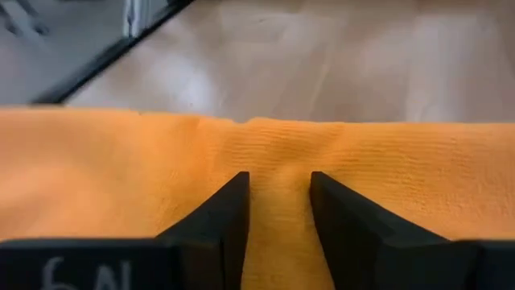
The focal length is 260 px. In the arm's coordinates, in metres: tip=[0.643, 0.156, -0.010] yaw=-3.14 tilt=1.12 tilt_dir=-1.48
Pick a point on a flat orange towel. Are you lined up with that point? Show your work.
Flat orange towel: pixel (278, 162)
Spot straight below the gripper: (284, 193)
Error right in the image ≈ -0.001 m
Error up in the image ≈ 0.014 m
Image right, in the arm's axes = (cos(yaw), sin(yaw)) = (cos(-3.14), sin(-3.14)) = (-1.000, -0.002)
Image up, in the arm's axes = (-sin(yaw), cos(yaw)) = (0.002, -1.000)
Move = error right × image right + error up × image up = -0.001 × (-1.000, -0.002) + 0.014 × (0.002, -1.000) = (0.001, -0.014) m
Target = tip + move = (0.643, 0.156) + (0.001, -0.014) = (0.644, 0.142) m
Length of the move = √(0.001² + (-0.014)²) = 0.014 m
Lined up (within 0.02 m)? 0.014 < 0.02, so yes
